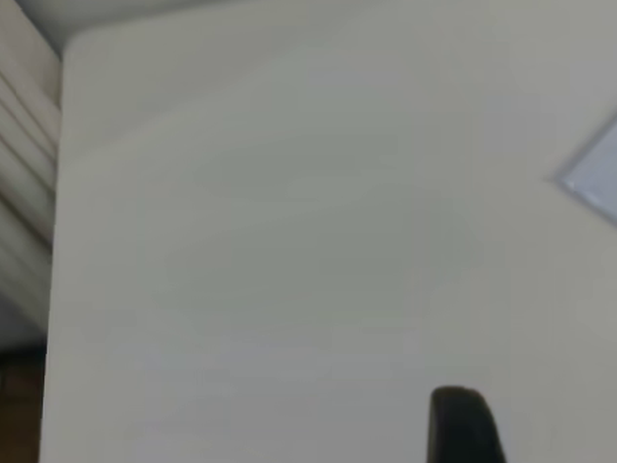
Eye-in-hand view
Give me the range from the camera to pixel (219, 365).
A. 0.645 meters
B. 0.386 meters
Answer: A.
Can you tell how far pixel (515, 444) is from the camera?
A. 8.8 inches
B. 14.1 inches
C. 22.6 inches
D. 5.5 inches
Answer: C.
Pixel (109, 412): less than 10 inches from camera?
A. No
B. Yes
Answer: A.
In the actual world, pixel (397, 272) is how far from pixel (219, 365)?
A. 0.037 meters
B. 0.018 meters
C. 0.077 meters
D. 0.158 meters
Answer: D.
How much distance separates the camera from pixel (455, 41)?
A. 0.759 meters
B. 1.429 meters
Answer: A.
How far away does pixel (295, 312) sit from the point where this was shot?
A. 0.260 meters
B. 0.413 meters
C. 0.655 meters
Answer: C.
